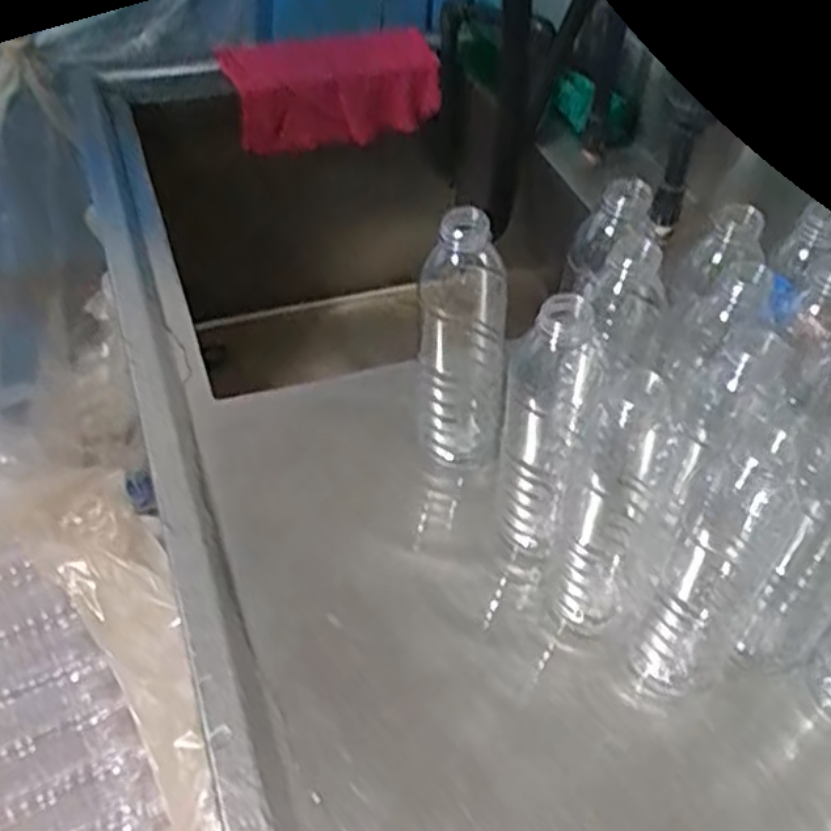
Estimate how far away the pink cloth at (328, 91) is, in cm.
110.8
